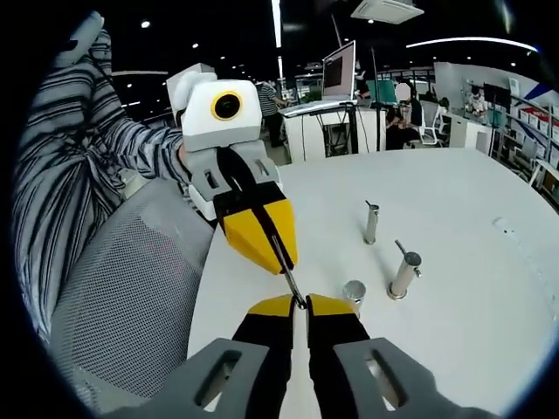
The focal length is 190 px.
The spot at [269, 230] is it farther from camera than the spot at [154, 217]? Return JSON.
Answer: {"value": false}
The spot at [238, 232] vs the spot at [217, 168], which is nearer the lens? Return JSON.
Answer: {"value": "spot at [238, 232]"}
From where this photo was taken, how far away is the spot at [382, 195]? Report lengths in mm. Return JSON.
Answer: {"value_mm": 357}
